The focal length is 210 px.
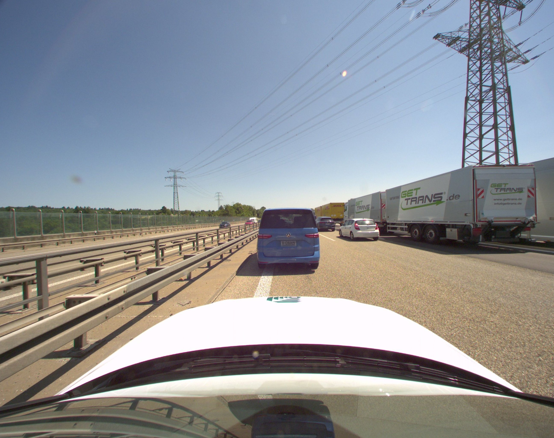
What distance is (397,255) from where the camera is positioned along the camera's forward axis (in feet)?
26.6

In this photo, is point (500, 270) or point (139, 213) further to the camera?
point (139, 213)

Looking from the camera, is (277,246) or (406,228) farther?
(406,228)

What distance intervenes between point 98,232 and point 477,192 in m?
36.3

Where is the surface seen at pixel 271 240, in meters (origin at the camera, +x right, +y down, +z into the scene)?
(-0.27, 0.63, 5.77)

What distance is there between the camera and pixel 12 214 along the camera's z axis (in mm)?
18427

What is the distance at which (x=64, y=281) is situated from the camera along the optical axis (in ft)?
19.1

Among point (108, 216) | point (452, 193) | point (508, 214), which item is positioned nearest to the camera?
point (508, 214)

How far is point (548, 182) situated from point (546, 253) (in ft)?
11.9

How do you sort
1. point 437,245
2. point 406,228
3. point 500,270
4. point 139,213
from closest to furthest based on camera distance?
point 500,270
point 437,245
point 406,228
point 139,213

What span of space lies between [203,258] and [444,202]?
37.5 ft

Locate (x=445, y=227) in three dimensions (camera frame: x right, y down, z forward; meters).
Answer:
(9.19, 0.53, 11.60)

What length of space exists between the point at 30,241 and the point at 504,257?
32166 millimetres

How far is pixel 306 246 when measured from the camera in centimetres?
578

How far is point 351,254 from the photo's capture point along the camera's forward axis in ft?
28.2

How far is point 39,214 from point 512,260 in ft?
113

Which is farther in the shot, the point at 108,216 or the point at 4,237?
the point at 108,216

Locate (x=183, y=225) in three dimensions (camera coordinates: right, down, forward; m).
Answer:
(-23.17, 1.74, 49.49)

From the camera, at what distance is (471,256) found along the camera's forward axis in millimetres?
7728

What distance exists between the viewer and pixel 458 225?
10.4m

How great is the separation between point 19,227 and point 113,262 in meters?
22.7

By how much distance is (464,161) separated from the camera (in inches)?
1691

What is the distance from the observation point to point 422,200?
12.0 meters
